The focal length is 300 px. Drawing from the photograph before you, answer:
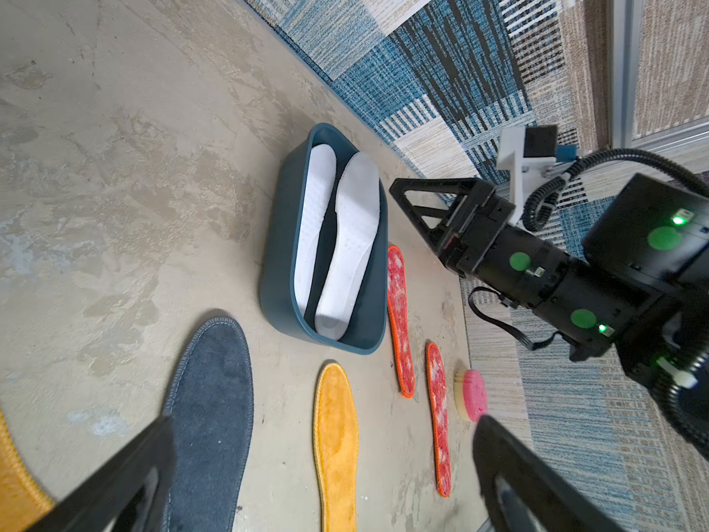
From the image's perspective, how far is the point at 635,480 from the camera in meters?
0.637

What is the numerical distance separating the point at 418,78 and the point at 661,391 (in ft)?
1.672

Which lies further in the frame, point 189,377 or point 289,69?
point 289,69

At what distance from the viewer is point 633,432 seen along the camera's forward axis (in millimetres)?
652

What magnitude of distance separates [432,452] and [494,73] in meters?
0.631

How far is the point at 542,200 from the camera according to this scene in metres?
0.287

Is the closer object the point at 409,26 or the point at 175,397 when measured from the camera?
the point at 175,397

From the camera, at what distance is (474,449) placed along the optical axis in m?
0.098

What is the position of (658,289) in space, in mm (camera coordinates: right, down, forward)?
(206, 15, 229)

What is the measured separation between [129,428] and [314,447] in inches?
7.63

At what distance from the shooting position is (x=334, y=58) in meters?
0.488

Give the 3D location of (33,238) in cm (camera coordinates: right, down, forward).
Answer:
(-20.8, -1.6, 17.6)

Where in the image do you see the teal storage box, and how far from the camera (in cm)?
(282, 237), 30.4 cm

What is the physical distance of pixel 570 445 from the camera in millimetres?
696

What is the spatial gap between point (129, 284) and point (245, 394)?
134 millimetres

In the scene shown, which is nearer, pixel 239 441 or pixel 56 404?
pixel 56 404

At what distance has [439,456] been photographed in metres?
0.556

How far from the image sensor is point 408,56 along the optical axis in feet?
1.645
